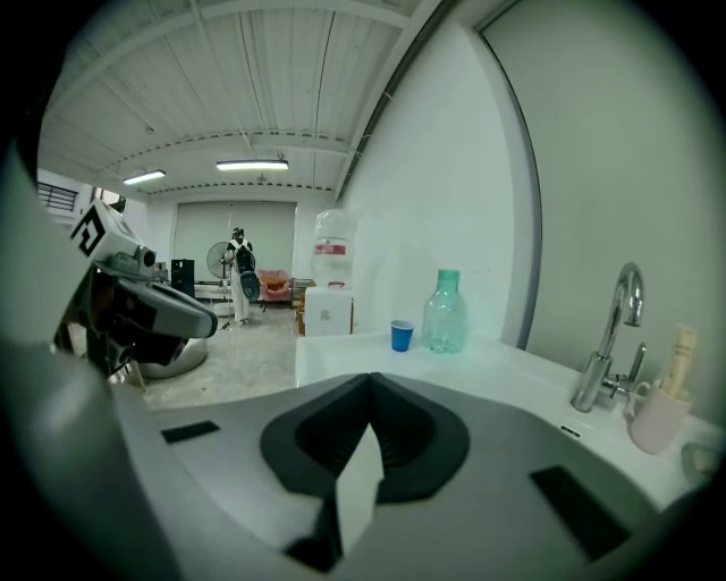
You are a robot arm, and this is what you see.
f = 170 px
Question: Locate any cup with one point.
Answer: (403, 335)

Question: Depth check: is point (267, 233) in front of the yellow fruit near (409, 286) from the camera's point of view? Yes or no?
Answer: This image doesn't seem to have a yellow fruit in it.

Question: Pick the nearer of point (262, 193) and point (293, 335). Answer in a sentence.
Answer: It's point (293, 335).

